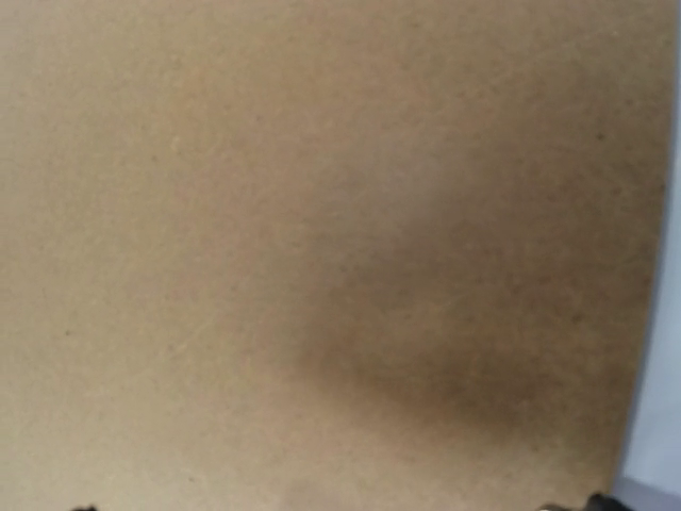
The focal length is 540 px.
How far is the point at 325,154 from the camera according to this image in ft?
0.419

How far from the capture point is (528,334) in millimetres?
107

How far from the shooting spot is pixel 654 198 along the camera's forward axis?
97mm

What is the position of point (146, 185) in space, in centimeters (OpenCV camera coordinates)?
(-5.5, -2.0, 15.2)

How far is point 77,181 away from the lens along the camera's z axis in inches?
6.51

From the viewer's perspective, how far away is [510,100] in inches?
4.36

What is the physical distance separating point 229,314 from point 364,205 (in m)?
0.046

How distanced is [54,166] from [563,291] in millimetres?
160

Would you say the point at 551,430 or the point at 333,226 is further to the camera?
the point at 333,226

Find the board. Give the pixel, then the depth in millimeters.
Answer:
[319, 213], 128 millimeters

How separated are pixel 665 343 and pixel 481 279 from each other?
0.039 metres

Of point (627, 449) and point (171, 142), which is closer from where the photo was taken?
point (627, 449)

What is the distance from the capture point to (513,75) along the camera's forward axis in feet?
0.362

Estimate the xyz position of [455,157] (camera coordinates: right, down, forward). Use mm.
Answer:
(26, -22, 116)

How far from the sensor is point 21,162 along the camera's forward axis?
17.9cm

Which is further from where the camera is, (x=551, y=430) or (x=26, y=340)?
(x=26, y=340)

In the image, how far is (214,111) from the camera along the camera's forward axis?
141mm
